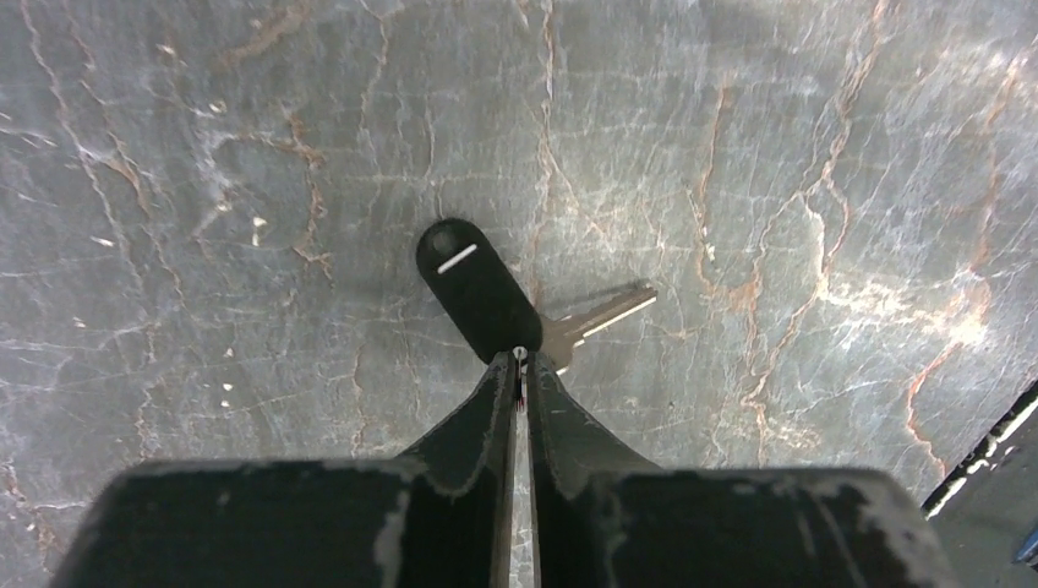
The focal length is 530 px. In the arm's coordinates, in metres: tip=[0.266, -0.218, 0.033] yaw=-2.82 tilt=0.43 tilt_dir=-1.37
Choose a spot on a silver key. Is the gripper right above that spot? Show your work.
Silver key: at (567, 331)
Spot straight below the gripper: (517, 329)
Offset right in the image ≈ 0.016 m
Offset up in the image ≈ -0.004 m
Image right, in the arm's axes = (cos(yaw), sin(yaw)) = (cos(-2.82), sin(-2.82)) = (-0.949, -0.316)
Image up, in the arm's axes = (-sin(yaw), cos(yaw)) = (0.316, -0.949)
Move = offset right * image right + offset up * image up = 0.016 * (-0.949, -0.316) + (-0.004) * (0.316, -0.949) = (-0.016, -0.001) m
New position = tip + move = (0.266, -0.218) + (-0.016, -0.001) = (0.250, -0.219) m
Distance to move = sqrt((-0.016)^2 + (-0.001)^2) = 0.016 m
Lined up (within 0.02 m)? 0.016 < 0.02, so yes
